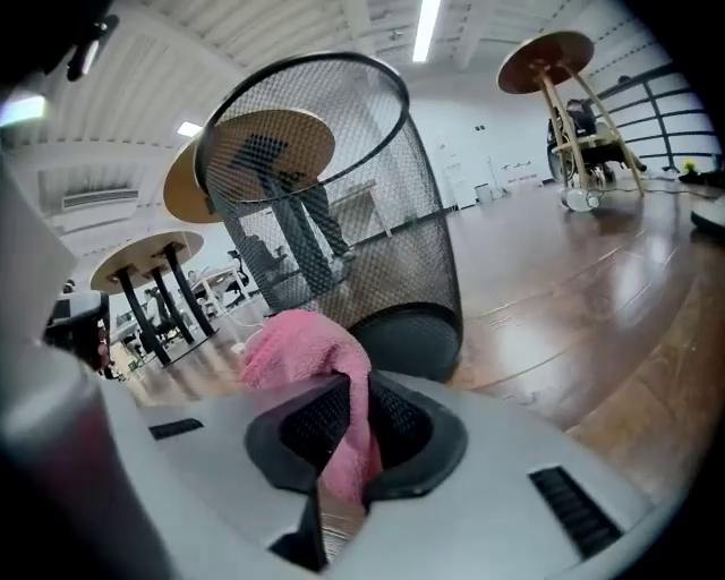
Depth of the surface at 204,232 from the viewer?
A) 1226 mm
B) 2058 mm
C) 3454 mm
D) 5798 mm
C)
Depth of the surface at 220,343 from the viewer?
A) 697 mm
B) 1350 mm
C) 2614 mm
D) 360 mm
A)
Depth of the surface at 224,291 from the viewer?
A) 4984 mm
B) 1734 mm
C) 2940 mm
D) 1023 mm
C)
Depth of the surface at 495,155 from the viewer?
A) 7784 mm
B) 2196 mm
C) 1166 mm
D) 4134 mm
B)
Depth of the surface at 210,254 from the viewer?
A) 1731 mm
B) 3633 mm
B)
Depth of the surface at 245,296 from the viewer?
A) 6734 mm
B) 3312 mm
B)
